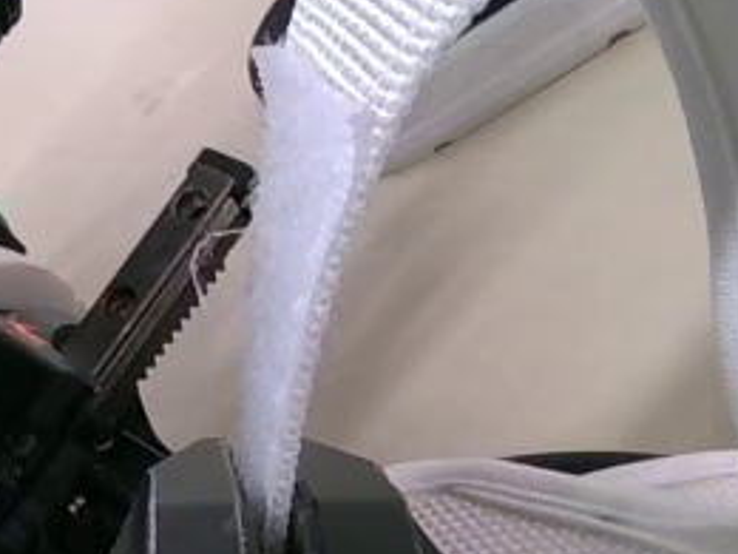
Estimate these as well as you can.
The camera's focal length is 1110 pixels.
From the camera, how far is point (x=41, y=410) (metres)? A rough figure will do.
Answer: Point (x=41, y=410) sits about 0.16 metres away.
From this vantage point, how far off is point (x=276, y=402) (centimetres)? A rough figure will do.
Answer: Maybe 8 centimetres.
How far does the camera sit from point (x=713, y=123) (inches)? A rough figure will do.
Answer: I'd estimate 5 inches.
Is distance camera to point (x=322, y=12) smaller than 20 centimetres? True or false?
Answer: true
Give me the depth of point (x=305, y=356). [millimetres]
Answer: Roughly 77 millimetres.
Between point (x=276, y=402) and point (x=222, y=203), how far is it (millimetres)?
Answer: About 104 millimetres.
